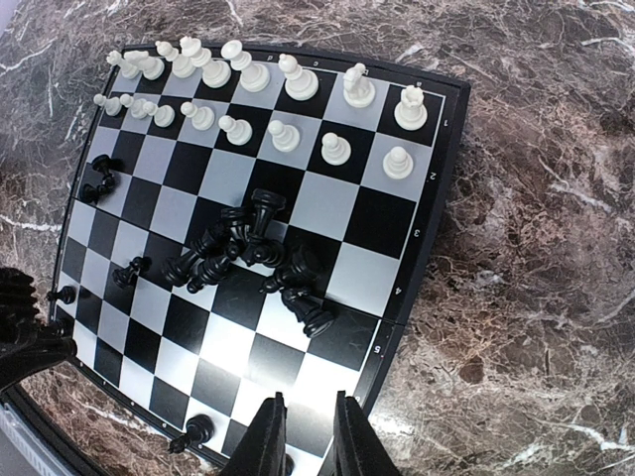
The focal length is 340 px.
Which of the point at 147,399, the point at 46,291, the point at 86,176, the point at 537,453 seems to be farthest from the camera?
the point at 46,291

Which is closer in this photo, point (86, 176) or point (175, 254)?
point (175, 254)

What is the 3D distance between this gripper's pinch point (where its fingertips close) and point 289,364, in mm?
94

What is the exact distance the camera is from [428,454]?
17.6 cm

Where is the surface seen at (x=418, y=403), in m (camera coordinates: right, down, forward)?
(0.066, 0.098, 0.180)

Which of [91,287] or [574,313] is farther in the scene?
[91,287]

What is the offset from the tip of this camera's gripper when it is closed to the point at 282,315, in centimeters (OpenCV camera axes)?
(-1.5, -0.9, 9.3)

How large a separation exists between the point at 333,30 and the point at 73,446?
457 mm

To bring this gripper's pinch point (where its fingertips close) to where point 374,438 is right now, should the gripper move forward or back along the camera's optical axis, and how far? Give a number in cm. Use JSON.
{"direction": "back", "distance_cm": 2.4}

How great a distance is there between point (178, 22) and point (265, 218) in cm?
21.2

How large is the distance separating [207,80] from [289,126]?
7.3 centimetres

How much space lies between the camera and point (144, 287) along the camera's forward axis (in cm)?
21.3

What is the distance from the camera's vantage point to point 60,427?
0.26 metres

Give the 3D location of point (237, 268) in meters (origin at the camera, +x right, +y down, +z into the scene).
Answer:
(-0.041, 0.017, 0.195)

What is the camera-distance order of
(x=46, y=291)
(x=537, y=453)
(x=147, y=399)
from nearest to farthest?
1. (x=537, y=453)
2. (x=147, y=399)
3. (x=46, y=291)

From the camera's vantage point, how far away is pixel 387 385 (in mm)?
186

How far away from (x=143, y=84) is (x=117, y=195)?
89 millimetres

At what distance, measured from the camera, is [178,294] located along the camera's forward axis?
0.673ft

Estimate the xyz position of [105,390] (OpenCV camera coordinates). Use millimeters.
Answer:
(-163, 122, 221)

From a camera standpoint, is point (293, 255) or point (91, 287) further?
point (91, 287)

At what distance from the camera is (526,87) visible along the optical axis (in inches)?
6.75

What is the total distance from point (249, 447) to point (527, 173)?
197 mm

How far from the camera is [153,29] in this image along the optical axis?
0.25 m

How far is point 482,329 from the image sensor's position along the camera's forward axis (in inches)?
6.84

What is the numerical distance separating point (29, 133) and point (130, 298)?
27.9 cm

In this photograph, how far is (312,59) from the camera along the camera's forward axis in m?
0.19

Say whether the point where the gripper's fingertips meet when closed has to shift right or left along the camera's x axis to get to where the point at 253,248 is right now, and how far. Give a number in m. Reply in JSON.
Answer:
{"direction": "left", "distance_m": 0.029}
